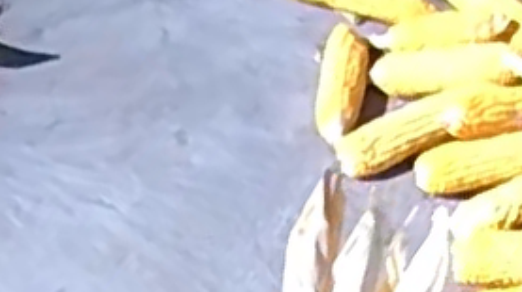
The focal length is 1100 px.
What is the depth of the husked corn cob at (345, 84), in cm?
120.8
